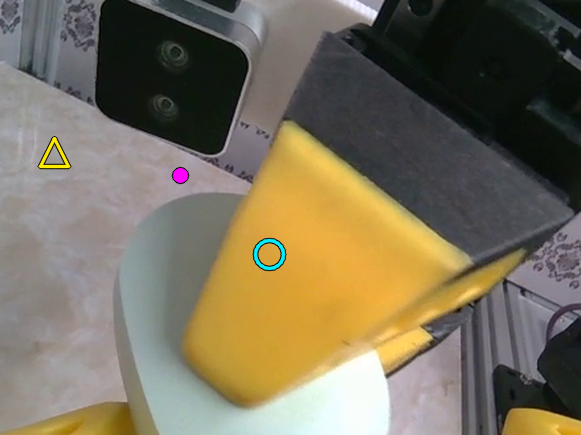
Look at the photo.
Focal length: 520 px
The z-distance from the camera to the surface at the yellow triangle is 616 mm.
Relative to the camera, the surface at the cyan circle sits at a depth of 77 mm.
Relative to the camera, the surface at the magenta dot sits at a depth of 672 mm.
